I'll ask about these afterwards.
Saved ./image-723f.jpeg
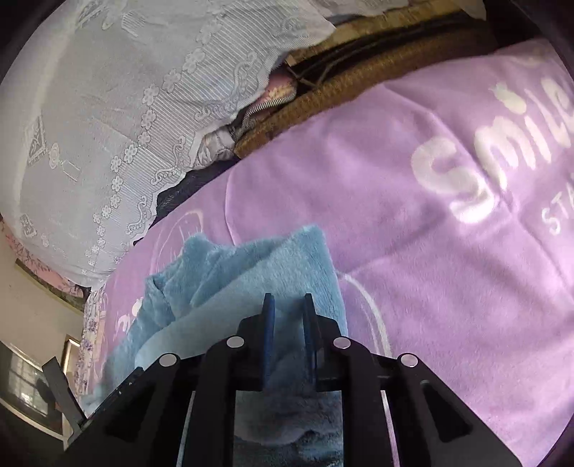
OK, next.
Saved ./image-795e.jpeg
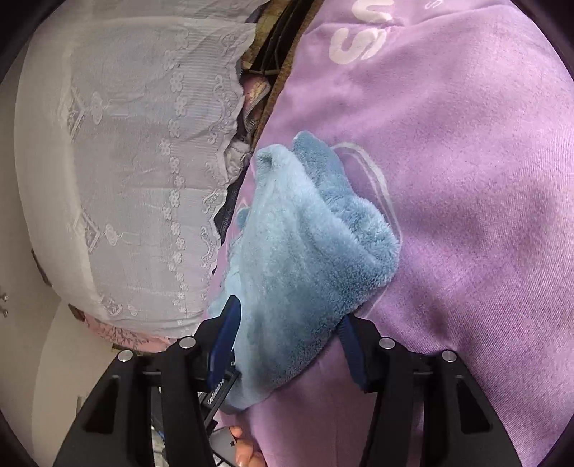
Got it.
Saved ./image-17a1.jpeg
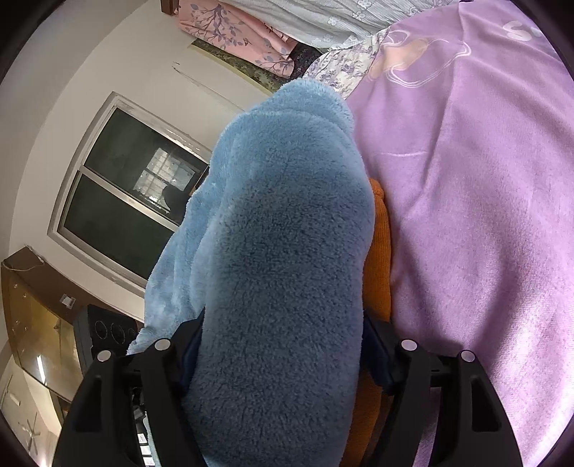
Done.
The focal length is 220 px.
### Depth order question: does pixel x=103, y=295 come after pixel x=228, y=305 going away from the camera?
Yes.

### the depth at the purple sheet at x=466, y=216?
8.7 centimetres.

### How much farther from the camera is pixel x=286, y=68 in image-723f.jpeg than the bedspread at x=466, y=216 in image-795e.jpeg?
26.9 centimetres.

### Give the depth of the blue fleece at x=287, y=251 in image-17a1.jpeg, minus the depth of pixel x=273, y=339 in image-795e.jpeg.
-6.5 centimetres.

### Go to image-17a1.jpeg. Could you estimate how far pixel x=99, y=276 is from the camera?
120.6 centimetres.

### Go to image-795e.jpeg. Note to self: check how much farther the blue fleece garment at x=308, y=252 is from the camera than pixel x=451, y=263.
5.4 centimetres.

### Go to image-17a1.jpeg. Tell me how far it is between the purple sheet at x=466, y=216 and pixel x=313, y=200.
8.3 centimetres.

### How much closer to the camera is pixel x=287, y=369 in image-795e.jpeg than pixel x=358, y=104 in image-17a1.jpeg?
13.2 centimetres.

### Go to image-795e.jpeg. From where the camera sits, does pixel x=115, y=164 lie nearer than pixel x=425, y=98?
No.

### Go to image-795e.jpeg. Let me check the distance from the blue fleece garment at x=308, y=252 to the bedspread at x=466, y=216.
7.8 centimetres.

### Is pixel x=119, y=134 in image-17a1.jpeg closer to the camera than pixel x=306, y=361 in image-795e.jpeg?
No.

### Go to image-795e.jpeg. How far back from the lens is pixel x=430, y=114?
7.1 centimetres.

